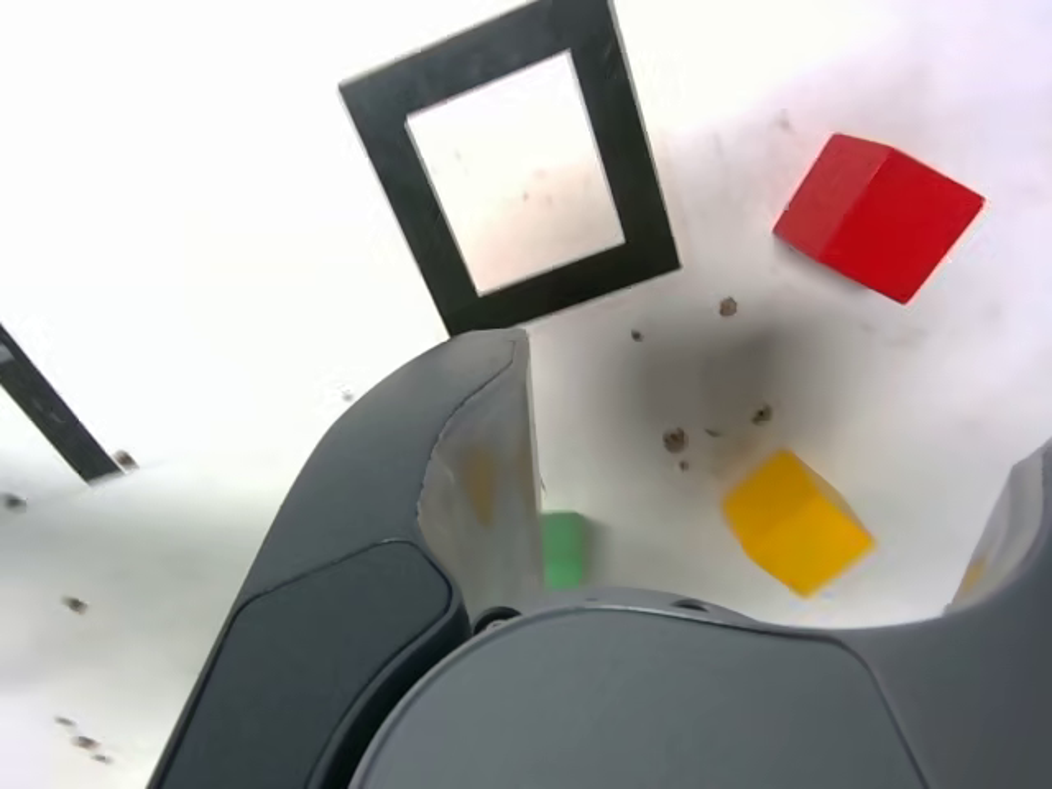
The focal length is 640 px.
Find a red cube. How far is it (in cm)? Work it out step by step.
Position in the image: (878, 212)
Endpoints: (804, 176), (945, 254)
Apparent size = √((945 - 804)² + (254 - 176)²) = 161 px
True size ≈ 5.5 cm
Distance from the camera = focal length · true size / apparent size = 640 · 5.5 / 161 = 21.9 cm
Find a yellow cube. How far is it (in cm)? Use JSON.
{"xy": [798, 520], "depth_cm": 26.8}
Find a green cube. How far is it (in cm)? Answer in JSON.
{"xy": [566, 548], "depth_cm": 29.4}
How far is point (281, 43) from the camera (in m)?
0.22
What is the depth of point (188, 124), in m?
0.23
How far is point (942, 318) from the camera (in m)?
0.27
